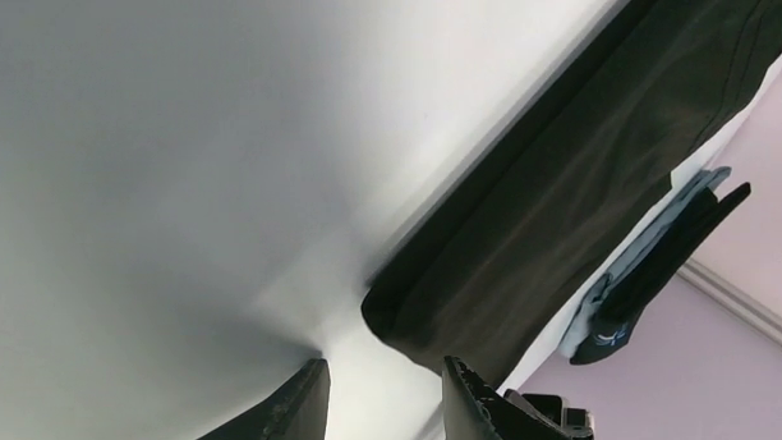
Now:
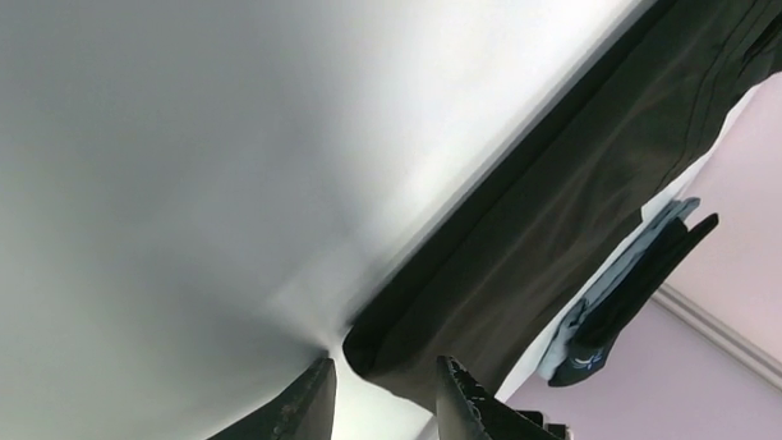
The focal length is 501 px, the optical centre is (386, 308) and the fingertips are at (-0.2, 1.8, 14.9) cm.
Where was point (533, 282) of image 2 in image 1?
[558, 246]
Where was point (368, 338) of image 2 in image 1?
[386, 301]
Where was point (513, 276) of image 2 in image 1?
[537, 238]
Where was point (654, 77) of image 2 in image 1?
[689, 21]
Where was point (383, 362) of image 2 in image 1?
[403, 325]
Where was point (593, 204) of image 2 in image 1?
[622, 163]
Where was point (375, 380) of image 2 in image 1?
[393, 344]
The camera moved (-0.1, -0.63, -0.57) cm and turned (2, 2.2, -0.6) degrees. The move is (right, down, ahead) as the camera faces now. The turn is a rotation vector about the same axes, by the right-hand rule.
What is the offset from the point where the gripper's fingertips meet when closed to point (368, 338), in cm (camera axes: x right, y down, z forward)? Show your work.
In image 1: (386, 301)
Lens distortion: small
Without the rotation = (386, 301) rotated by (-2, -2.2, 0.6) degrees = (367, 318)
Shift in y = 318 - 338 = -20 px
Pixels from centre = 318 - 308 = 10 px
Depth = (focal length · move down - pixels from centre · move ahead) / shift = (501 · (-0.63) - 10 · (-0.57)) / (-20) = (-315.63 - (-5.7)) / (-20) = -309.93 / (-20) = 15.5 cm
Right of the camera = (x - centre x) · depth / focal length = (368 - 386) · 15.5 / 501 = -0.6 cm
Down from the camera = (y - centre y) · depth / focal length = (338 - 308) · 15.5 / 501 = 0.9 cm
Offset = (right, down, depth) - fingertips = (-0.6, 0.9, 15.5) - (-0.2, 1.8, 14.9) = (-0.4, -0.9, 0.6) cm
Is that point where the fingertips would close? maybe
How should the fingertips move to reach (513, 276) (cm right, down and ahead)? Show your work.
In image 1: (537, 238)
Lens distortion: small
Without the rotation = (537, 238) rotated by (-2, -2.2, 0.6) degrees = (516, 258)
Shift in y = 258 - 276 = -18 px
Pixels from centre = 258 - 308 = -50 px
Depth = (focal length · move down - pixels from centre · move ahead) / shift = (501 · (-0.63) - (-50) · (-0.57)) / (-18) = (-315.63 - 28.5) / (-18) = -344.13 / (-18) = 19.1 cm
Right of the camera = (x - centre x) · depth / focal length = (513 - 386) · 19.1 / 501 = 4.8 cm
Down from the camera = (y - centre y) · depth / focal length = (276 - 308) · 19.1 / 501 = -1.2 cm
Offset = (right, down, depth) - fingertips = (4.8, -1.2, 19.1) - (-0.2, 1.8, 14.9) = (5.0, -3.0, 4.2) cm
Is that point where the fingertips would close? no
